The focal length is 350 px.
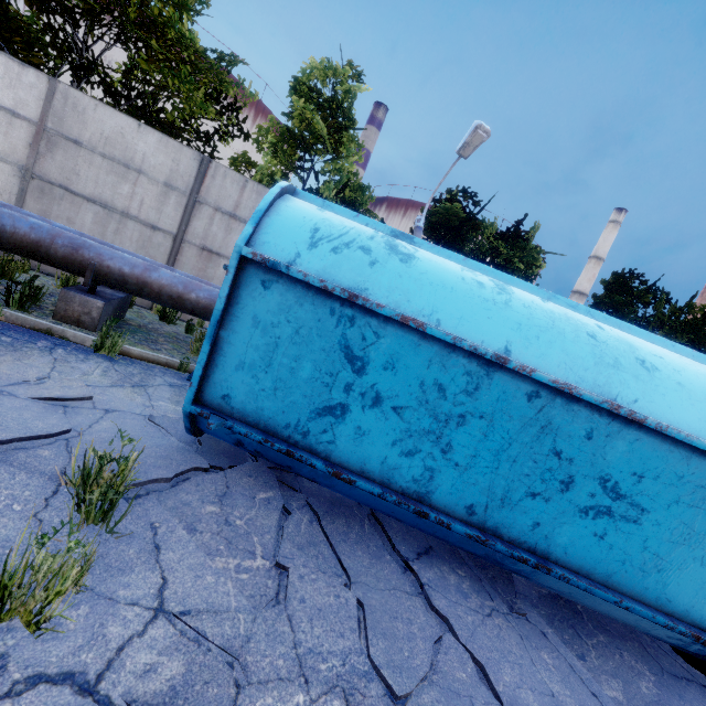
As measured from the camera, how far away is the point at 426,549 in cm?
340

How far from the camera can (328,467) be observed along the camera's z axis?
2801 mm

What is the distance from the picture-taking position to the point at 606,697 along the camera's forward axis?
2.61 m

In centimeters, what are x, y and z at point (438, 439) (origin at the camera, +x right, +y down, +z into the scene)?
(66, 67, 273)

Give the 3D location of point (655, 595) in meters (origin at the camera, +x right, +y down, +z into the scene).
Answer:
(2.32, 1.86, 2.71)

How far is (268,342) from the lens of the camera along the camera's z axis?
2779 mm

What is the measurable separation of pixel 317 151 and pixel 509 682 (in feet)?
50.5

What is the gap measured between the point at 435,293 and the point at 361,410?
42.2 inches

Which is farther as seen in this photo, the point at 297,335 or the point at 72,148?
the point at 72,148

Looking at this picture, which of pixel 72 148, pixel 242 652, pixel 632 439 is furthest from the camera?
pixel 72 148

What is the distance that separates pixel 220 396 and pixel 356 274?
1495 millimetres

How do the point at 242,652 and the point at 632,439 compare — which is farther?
the point at 632,439

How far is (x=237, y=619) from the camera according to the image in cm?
201

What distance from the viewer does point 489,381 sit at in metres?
2.61

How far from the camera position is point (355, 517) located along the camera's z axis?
3.46 metres

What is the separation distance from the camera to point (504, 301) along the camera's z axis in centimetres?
284

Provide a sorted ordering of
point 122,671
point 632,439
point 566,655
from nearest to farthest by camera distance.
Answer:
point 122,671, point 632,439, point 566,655

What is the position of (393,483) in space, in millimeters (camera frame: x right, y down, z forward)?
(323, 1050, 2836)

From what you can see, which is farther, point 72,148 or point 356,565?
point 72,148

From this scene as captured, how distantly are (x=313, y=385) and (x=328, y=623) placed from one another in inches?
61.2

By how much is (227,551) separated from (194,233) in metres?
7.59

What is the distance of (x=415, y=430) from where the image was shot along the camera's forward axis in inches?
108

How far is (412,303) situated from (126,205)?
7865mm
